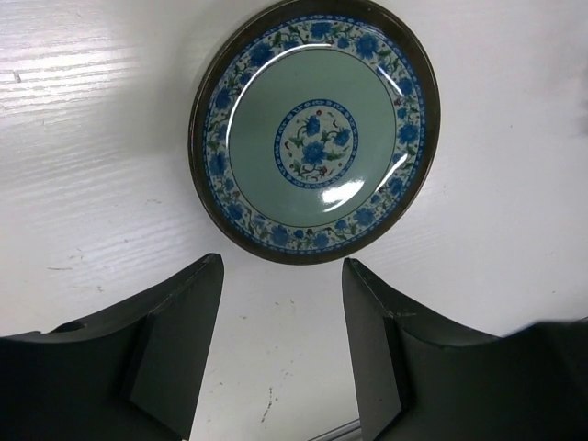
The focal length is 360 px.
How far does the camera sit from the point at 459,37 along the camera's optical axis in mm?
220

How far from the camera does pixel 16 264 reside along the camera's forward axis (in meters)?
0.190

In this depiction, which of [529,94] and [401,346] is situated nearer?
[401,346]

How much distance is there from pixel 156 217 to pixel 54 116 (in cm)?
6.9

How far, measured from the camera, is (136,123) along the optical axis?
0.594 ft

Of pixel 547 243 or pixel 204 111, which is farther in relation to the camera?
pixel 547 243

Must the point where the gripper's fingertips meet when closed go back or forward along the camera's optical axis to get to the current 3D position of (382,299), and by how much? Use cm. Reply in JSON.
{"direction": "back", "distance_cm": 5.4}

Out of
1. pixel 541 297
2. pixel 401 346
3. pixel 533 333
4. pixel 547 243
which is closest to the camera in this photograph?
pixel 533 333

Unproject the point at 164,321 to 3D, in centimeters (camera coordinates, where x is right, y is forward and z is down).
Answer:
(-3.2, 8.9, 2.4)

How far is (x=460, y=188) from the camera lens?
270 millimetres

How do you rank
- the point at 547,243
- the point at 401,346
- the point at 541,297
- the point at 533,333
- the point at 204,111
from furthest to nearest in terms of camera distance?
the point at 541,297 > the point at 547,243 > the point at 204,111 > the point at 401,346 > the point at 533,333

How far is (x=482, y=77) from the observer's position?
0.237 meters

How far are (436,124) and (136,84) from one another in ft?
0.555

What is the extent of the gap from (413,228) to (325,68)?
13.7 cm

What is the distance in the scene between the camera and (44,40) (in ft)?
0.512

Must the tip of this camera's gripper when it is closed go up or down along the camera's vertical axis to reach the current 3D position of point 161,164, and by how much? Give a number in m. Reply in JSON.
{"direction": "up", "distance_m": 0.048}

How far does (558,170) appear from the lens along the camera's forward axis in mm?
298

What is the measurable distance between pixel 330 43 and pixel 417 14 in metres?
0.059

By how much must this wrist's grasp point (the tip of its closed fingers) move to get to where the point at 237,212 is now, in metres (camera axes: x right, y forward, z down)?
(-0.027, 0.059, -0.023)

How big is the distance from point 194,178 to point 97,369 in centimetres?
13.3

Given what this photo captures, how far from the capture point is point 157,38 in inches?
6.66

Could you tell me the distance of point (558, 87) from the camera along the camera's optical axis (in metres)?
0.261

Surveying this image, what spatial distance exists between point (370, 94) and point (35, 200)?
0.190m

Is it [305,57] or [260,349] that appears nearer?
[305,57]

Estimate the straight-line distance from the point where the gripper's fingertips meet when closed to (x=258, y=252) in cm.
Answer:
6.9

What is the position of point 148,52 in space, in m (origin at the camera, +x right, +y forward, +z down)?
(-0.069, 0.170, -0.081)

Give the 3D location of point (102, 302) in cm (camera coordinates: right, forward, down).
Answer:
(-11.5, 21.5, 4.7)
